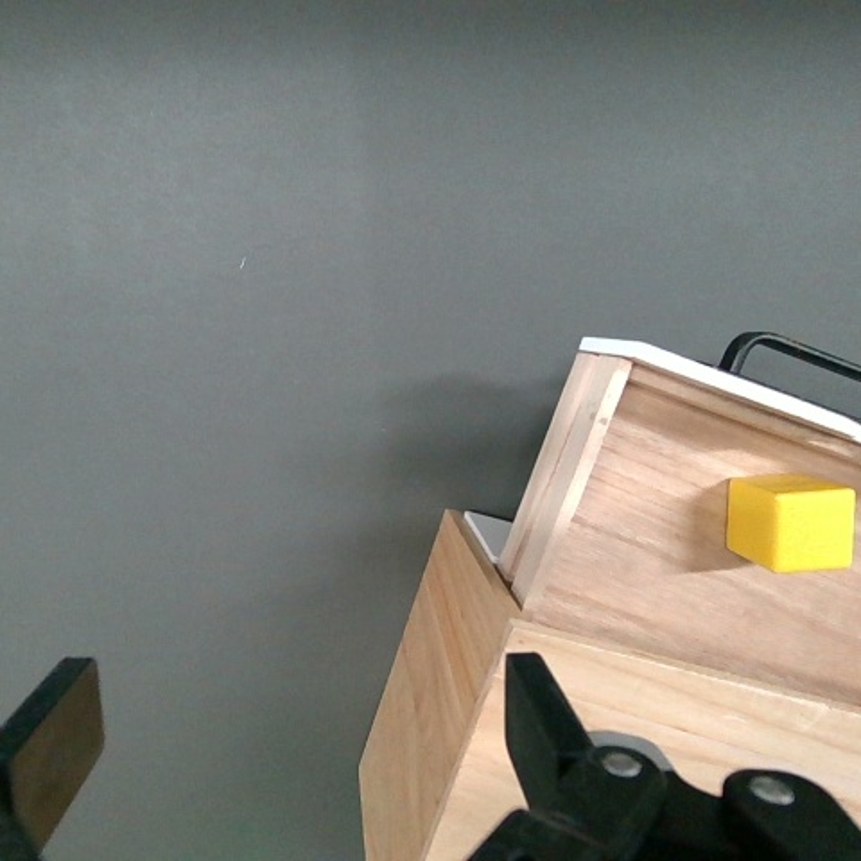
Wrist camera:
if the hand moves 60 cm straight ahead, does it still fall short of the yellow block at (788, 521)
No
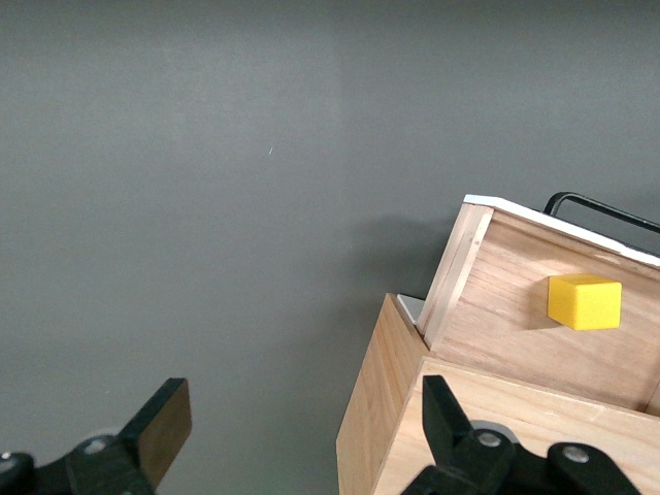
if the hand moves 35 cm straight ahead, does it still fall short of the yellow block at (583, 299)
No
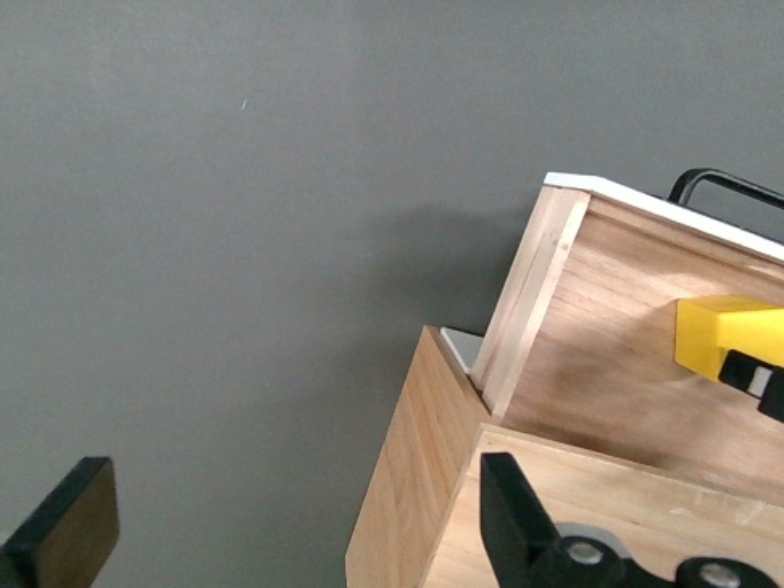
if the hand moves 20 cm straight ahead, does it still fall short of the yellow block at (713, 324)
Yes
